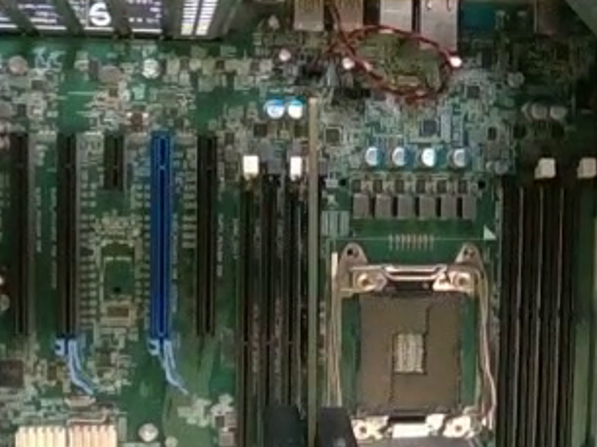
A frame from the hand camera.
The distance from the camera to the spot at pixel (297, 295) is 14.0 inches.
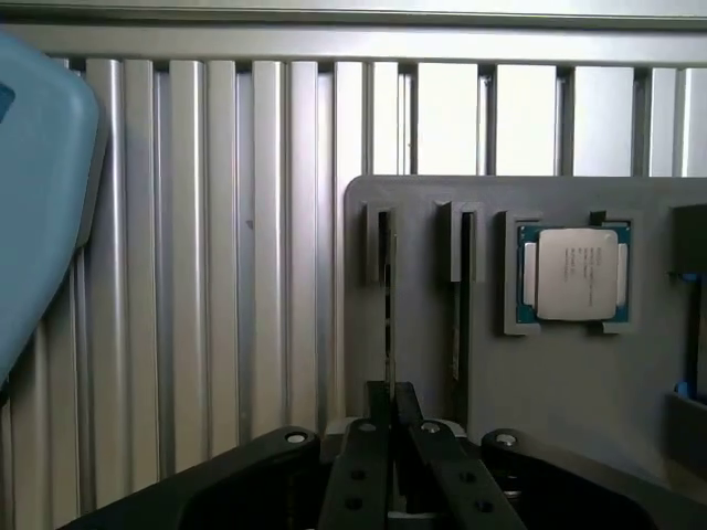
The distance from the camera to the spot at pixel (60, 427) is 8.4 inches.
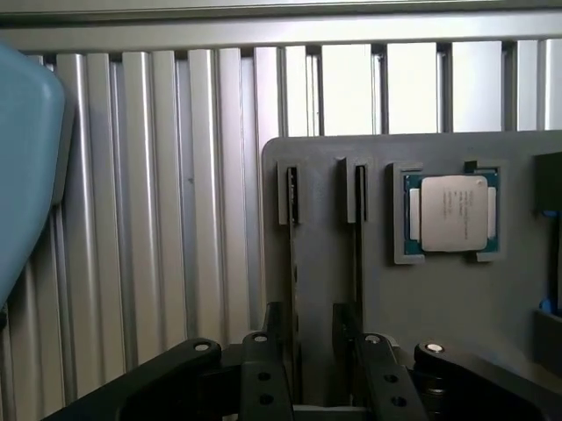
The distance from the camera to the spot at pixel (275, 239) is 8.3 inches.
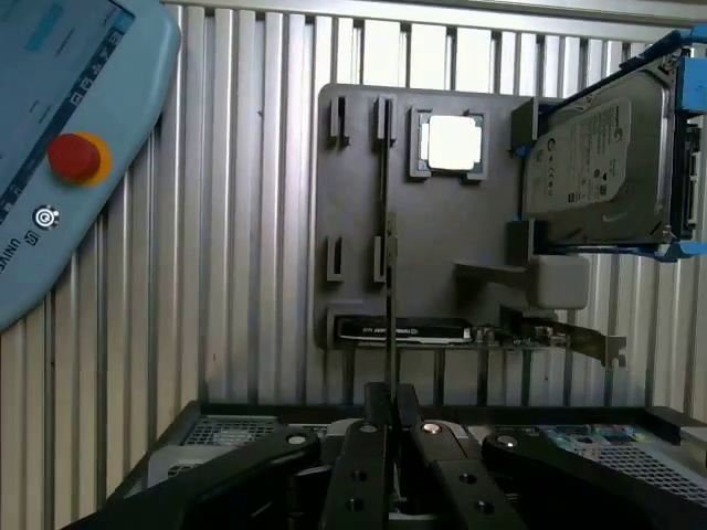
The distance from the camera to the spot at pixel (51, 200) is 12.0 inches.
